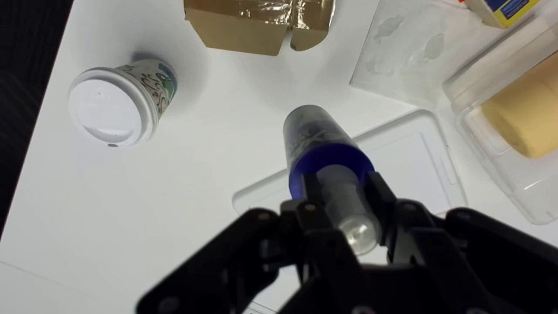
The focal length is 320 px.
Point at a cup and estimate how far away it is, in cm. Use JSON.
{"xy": [120, 96], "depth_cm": 31.3}
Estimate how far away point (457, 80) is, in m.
0.409
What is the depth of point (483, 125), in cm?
43.2
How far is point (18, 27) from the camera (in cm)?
112.8
